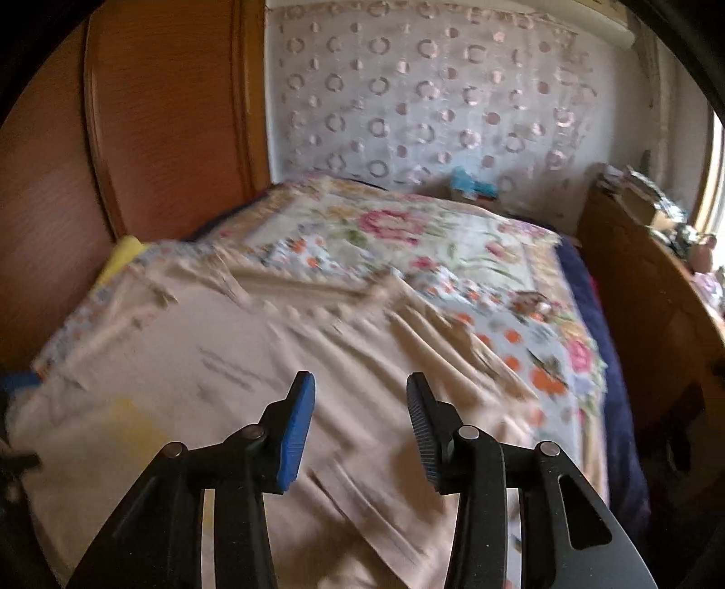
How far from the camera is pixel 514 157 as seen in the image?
147.9 centimetres

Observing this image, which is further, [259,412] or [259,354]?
[259,354]

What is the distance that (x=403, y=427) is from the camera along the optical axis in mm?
194

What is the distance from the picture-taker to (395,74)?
1.355 metres

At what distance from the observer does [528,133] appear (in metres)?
1.331

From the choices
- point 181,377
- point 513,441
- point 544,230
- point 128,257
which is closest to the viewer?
point 513,441

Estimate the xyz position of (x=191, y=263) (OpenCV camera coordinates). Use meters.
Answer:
(-0.244, -0.067, 0.349)

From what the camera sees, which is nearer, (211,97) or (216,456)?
(216,456)

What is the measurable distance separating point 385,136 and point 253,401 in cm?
196.5

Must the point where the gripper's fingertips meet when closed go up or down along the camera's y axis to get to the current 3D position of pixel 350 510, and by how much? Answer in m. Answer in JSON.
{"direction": "down", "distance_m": 0.092}

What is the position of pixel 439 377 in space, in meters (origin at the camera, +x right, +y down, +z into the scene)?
(0.065, 0.057, 0.228)

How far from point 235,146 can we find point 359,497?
1332 mm

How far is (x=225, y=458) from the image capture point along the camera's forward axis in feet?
0.204

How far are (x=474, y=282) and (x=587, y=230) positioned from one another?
144.9 centimetres

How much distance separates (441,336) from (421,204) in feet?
3.532

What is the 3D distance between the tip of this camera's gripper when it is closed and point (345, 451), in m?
0.081

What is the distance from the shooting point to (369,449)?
181mm

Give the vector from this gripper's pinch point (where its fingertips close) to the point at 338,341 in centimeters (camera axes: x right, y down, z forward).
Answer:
(-2.2, -0.8, 12.7)

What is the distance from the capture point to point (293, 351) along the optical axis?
0.246 m

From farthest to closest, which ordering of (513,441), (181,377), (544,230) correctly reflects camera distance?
(544,230) → (181,377) → (513,441)

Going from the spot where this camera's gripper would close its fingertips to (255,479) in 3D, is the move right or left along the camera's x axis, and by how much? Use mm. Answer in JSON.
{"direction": "left", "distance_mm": 28}

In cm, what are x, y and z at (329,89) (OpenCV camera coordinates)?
(-23.0, -154.8, 152.6)

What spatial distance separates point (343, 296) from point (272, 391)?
0.428ft

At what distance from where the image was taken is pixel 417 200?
1.229 m

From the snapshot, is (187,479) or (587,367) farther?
(587,367)

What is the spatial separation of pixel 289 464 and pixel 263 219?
1042 millimetres

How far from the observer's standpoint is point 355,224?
1.017 m
